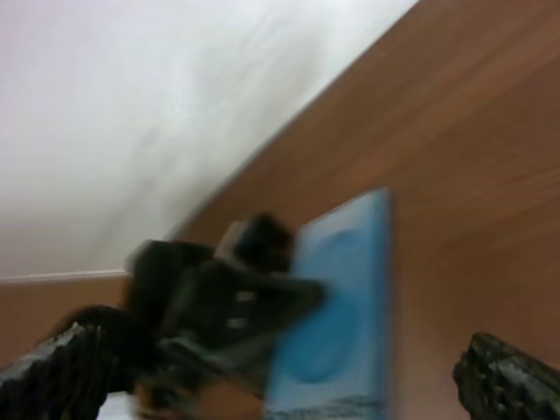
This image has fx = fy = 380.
Q1. depth from camera for the spot at pixel column 225, row 305
In cm, please. Digits only.
A1. 25.5

Q2. The spot at pixel column 243, row 217 — depth in cm? Digits only.
A2. 63.6

Q3. Give the 3D distance separating the spot at pixel column 547, row 160 and the spot at pixel column 225, row 305. In cm, please. Digits only.
A3. 29.6

Q4. What is the distance between the camera and the spot at pixel column 547, row 160 in cm? Digits only.
A4. 32.1

Q5. From the spot at pixel column 243, row 217, how far is the spot at pixel column 502, row 337 in cm? Digits only.
A5. 41.1

Q6. Which of the two, the spot at pixel column 470, row 91 or the spot at pixel column 71, row 369, is further from the camera?
A6. spot at pixel column 470, row 91

Q7. Depth of the spot at pixel column 502, row 337 from the viewer in cm? Digits only.
A7. 33.8

